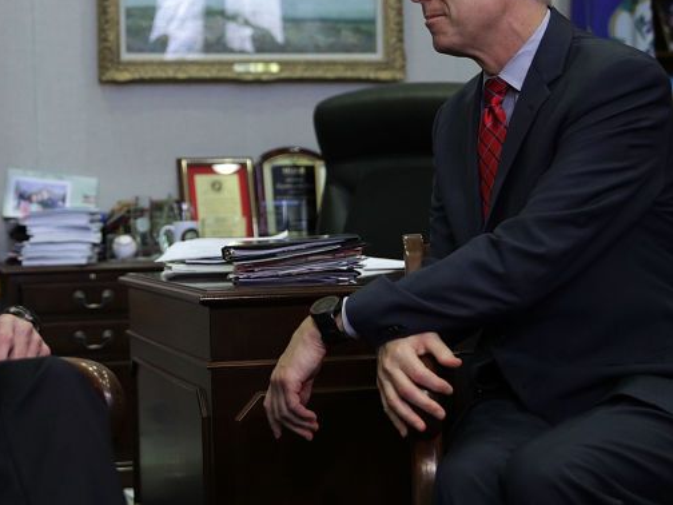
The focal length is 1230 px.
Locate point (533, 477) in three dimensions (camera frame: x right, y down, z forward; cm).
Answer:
(26, 30, 167)

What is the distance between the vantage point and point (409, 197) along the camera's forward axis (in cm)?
313

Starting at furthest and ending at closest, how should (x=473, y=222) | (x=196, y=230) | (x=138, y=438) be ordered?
(x=196, y=230) → (x=138, y=438) → (x=473, y=222)

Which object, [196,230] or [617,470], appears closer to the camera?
[617,470]

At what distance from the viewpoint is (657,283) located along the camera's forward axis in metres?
1.93

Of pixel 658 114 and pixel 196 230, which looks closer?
pixel 658 114

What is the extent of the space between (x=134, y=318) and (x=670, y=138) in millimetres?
1392

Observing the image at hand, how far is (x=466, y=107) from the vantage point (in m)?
2.17

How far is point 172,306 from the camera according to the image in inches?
98.8

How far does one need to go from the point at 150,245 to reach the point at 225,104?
2.05 feet

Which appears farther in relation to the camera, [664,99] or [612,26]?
[612,26]

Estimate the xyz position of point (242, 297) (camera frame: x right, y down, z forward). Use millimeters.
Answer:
(-171, 81, 2227)

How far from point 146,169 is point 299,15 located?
843mm

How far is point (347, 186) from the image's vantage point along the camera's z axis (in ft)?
10.8

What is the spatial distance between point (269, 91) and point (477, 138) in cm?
271

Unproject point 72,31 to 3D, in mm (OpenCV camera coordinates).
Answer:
(-990, -831, 4526)

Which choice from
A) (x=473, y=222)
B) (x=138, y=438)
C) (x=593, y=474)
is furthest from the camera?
(x=138, y=438)

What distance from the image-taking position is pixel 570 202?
6.08 ft

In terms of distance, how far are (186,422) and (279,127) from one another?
2.47 meters

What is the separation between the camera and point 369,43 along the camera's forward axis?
4818mm

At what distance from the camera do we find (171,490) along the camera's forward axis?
262cm

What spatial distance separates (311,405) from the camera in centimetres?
231

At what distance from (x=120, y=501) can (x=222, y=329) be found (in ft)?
2.51
